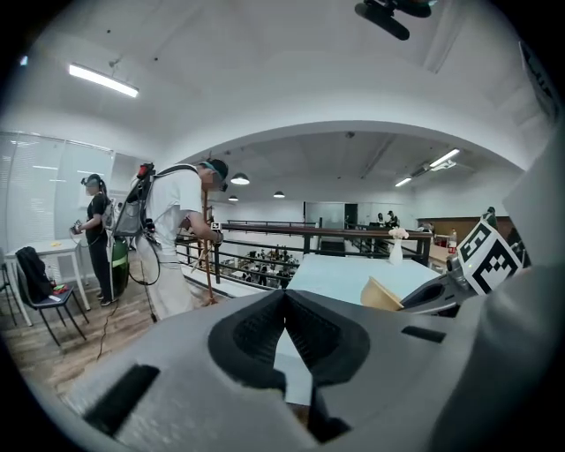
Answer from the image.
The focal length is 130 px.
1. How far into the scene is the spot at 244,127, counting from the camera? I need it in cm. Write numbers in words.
One hundred fifty-two centimetres
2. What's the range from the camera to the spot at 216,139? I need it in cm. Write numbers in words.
One hundred sixty-eight centimetres
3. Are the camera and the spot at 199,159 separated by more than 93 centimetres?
Yes
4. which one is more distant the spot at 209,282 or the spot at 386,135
The spot at 386,135
